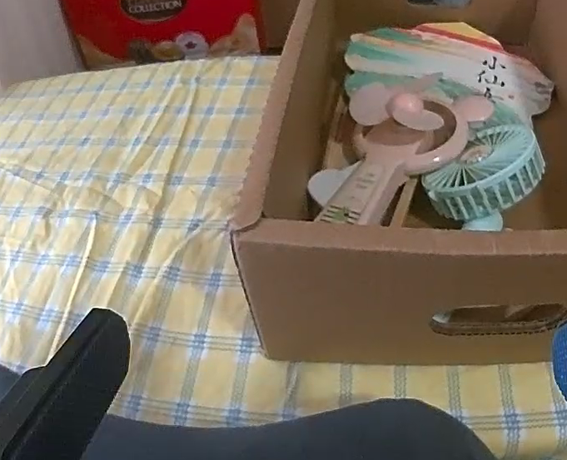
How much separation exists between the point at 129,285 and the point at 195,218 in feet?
0.238

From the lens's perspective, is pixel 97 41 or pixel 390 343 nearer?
pixel 390 343

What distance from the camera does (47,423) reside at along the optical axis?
7.6 centimetres

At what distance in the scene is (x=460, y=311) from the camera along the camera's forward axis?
0.236 meters

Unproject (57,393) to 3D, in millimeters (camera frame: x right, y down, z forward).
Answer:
(-40, 30, 82)

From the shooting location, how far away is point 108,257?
357 millimetres

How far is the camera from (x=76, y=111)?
0.503 m

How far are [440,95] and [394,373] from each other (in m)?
0.248

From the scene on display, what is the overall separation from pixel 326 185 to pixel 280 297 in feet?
0.412

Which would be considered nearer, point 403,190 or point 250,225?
point 250,225

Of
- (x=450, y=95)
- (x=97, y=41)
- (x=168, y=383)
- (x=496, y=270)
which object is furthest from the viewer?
(x=97, y=41)

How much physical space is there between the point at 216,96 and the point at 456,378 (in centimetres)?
34.2

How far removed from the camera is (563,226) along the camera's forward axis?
321mm

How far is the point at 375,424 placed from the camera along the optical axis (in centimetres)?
21.4

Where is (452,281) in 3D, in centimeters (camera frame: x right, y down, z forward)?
(6.9, 2.2, 20.4)

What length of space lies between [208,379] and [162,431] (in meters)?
0.059

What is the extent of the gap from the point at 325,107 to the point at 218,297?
0.190m

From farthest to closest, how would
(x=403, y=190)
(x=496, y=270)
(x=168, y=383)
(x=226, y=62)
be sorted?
(x=226, y=62) > (x=403, y=190) > (x=168, y=383) > (x=496, y=270)

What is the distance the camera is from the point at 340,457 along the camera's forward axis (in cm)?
20.7

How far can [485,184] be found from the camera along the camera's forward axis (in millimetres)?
285

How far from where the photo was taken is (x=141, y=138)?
0.450m

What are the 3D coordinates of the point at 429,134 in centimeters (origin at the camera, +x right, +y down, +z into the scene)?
(9.8, -6.4, 33.3)

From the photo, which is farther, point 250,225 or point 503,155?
point 503,155
